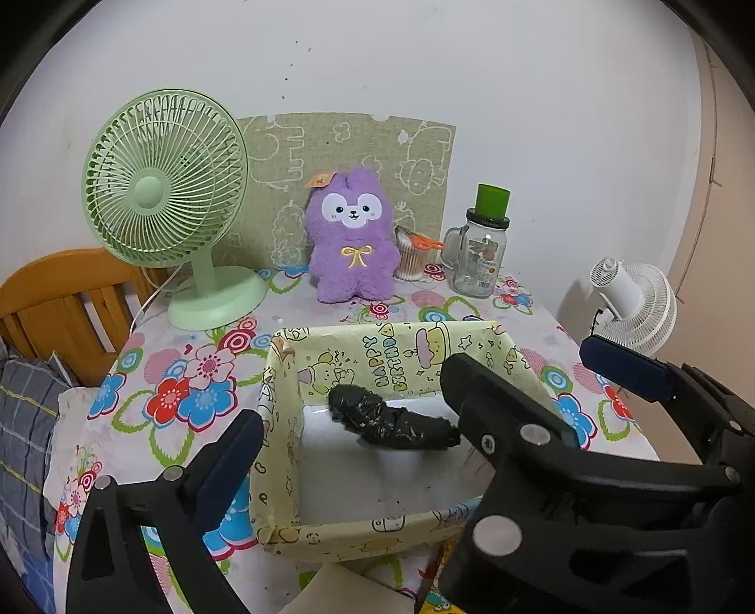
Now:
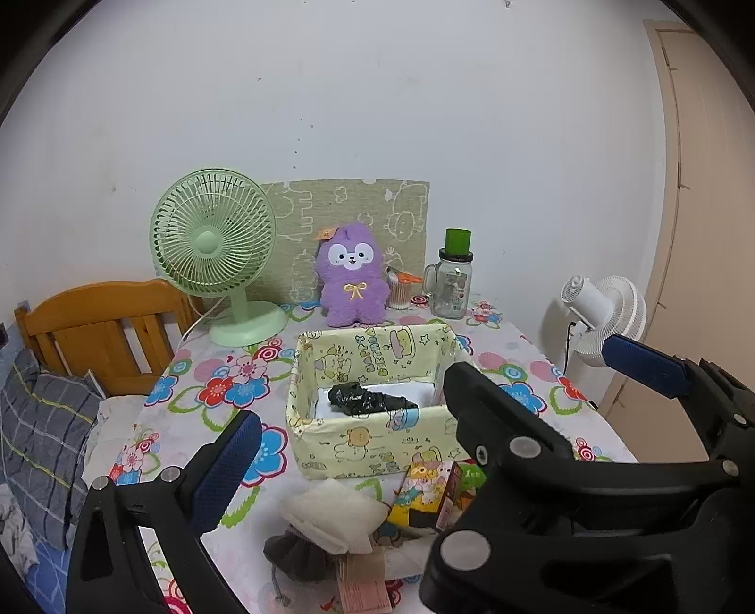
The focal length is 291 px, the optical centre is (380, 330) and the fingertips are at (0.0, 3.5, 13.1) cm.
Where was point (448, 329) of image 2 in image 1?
[501, 329]
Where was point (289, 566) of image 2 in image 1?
out of view
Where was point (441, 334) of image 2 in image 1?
[490, 336]
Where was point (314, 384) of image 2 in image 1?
[297, 402]
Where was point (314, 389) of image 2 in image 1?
[298, 408]
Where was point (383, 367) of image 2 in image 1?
[401, 380]
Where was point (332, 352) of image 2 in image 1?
[326, 359]
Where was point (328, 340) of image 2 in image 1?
[320, 342]
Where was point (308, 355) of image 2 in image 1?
[288, 366]
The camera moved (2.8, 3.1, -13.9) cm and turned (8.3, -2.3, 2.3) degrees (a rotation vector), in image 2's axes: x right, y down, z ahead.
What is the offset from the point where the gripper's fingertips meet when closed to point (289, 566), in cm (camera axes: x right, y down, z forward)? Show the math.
In image 1: out of view, so can't triangulate
Depth ≈ 16.7 cm
Right of the camera ≈ -7.3 cm
Down from the camera ≈ 18.8 cm
From the fingertips = (right, down, depth) - fingertips = (-7.3, 18.8, 16.7) - (0.0, 3.5, 13.1) = (-7.3, 15.3, 3.6) cm
Between the fingers? no
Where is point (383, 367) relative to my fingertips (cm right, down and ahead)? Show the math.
In image 1: (401, 380)
Lens distortion: small
Without the rotation = (401, 380) rotated by (-8.3, 2.3, -2.3) degrees = (417, 424)
Parallax in y = 424 - 367 = 57 px
Pixels from centre = 424 - 330 = 94 px
Depth = (focal length * move down - pixels from centre * move ahead) / parallax = (291 * 3.1 - 94 * (-13.9)) / 57 = (902.1 - (-1306.6)) / 57 = 2208.7 / 57 = 38.7 cm
Right of the camera = (x - centre x) * depth / focal length = (383 - 380) * 38.7 / 291 = 0.4 cm
Down from the camera = (y - centre y) * depth / focal length = (367 - 330) * 38.7 / 291 = 4.9 cm
From the fingertips = (right, down, depth) - fingertips = (0.4, 4.9, 38.7) - (0.0, 3.5, 13.1) = (0.4, 1.4, 25.6) cm
Between the fingers? no
